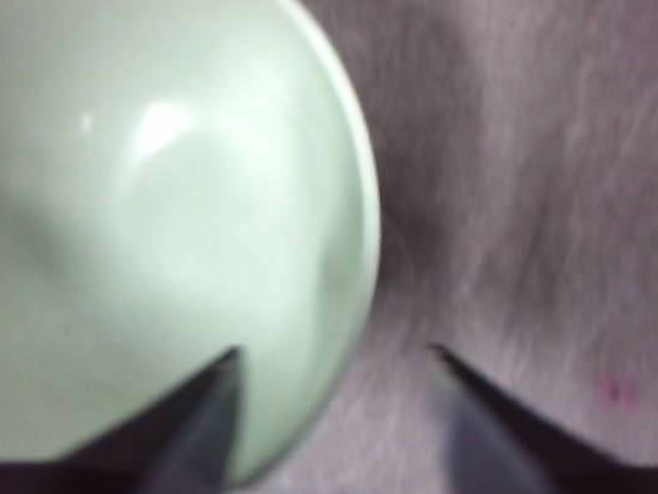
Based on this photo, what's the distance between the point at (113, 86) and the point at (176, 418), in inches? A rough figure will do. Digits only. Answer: 4
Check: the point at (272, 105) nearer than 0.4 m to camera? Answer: Yes.
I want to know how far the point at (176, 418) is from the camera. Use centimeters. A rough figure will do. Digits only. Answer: 9
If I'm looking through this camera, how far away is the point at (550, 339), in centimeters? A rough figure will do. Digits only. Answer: 15
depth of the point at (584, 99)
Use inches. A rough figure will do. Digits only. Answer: 6
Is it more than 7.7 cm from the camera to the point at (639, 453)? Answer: Yes.
